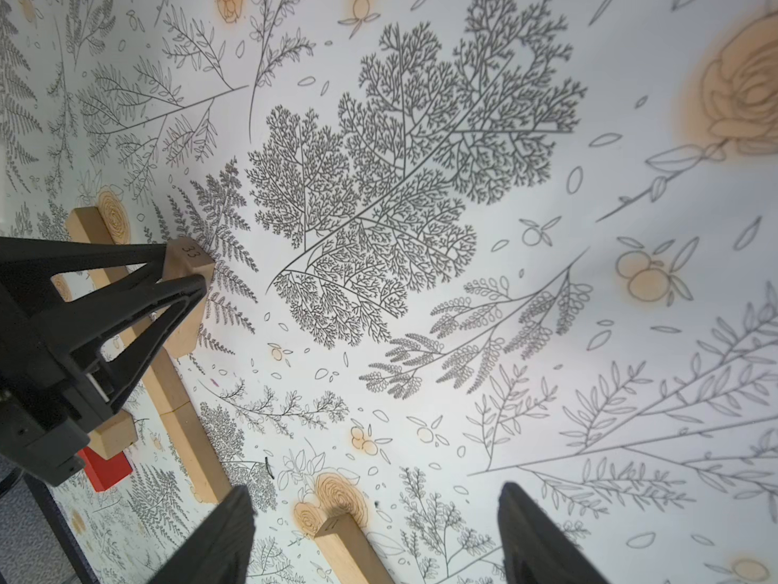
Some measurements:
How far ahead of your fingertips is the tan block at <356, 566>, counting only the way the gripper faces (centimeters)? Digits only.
5.8
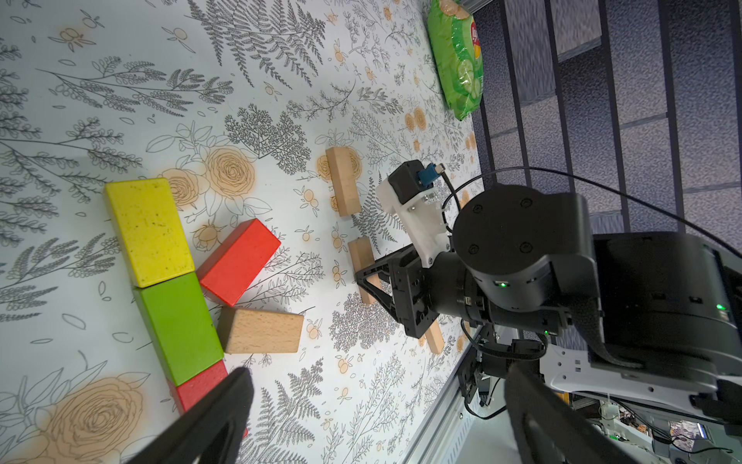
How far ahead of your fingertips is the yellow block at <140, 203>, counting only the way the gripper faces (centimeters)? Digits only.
8.3
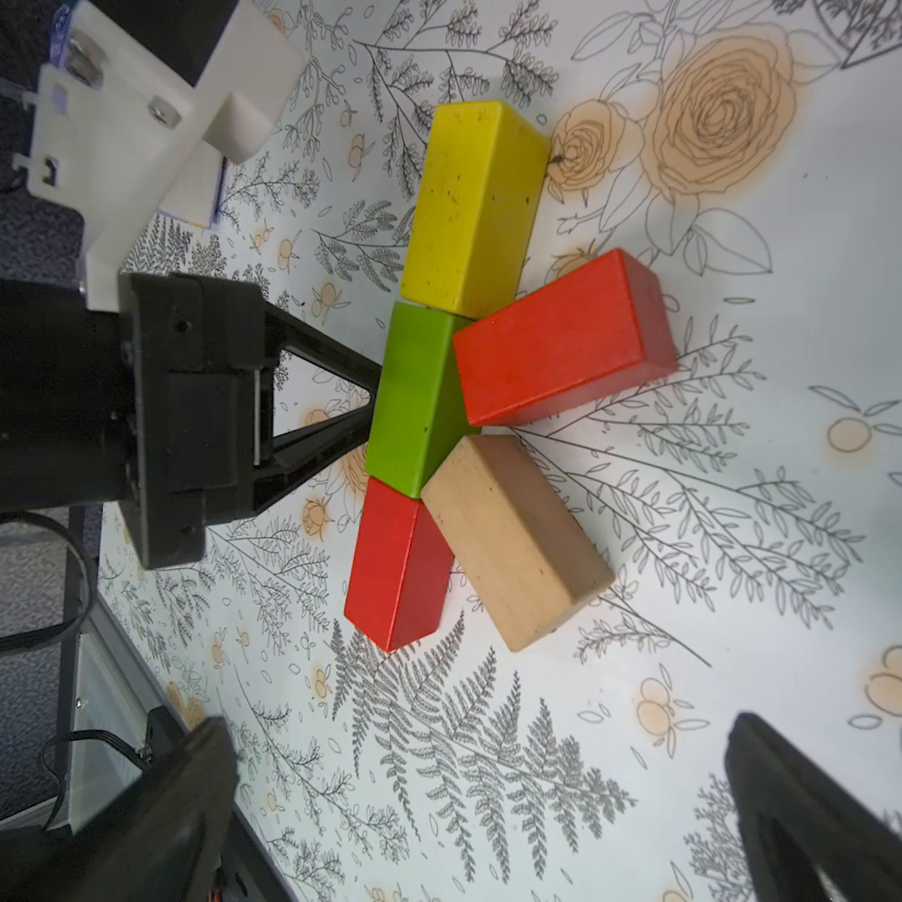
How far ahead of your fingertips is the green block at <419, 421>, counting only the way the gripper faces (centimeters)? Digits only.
9.9
